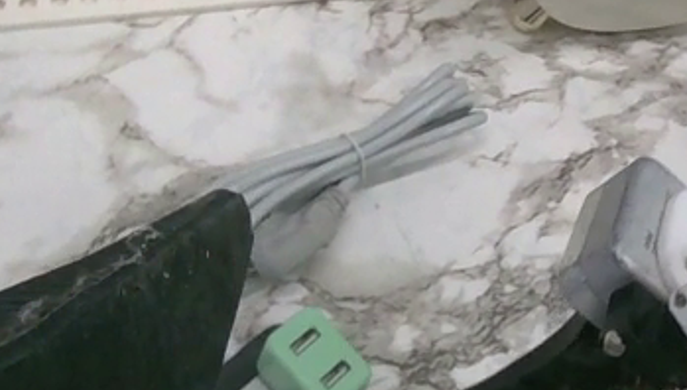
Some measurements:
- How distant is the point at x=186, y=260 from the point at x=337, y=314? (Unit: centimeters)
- They're about 31.8 cm apart.
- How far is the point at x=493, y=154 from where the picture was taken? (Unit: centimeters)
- Maybe 49.9 cm.
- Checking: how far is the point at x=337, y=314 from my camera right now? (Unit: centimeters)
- Depth: 44.5 cm.
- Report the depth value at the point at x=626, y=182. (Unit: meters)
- Approximately 0.211 m.
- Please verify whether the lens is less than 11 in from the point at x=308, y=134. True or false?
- False
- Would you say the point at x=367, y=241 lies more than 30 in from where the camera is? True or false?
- False
